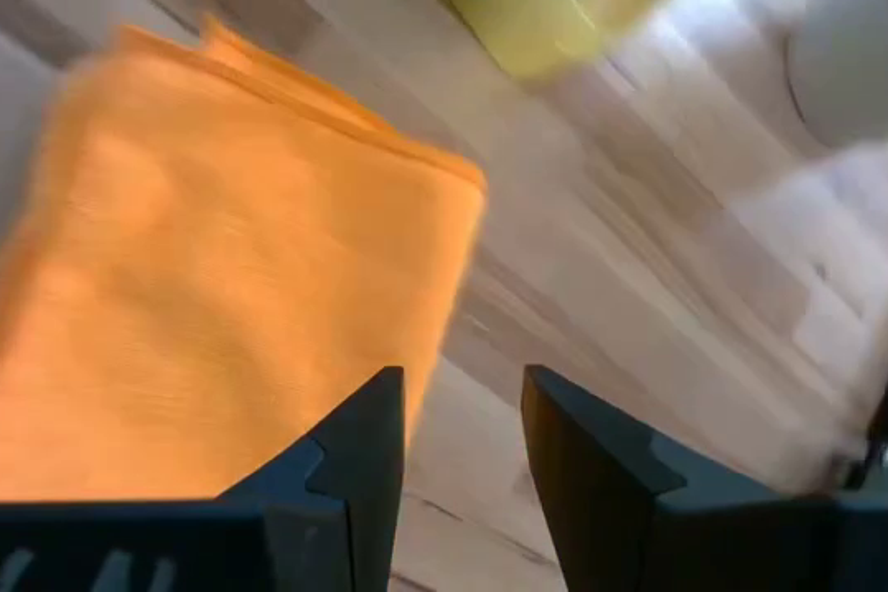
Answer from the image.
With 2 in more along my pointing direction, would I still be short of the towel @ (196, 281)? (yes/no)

yes

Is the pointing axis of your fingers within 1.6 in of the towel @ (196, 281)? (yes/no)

no

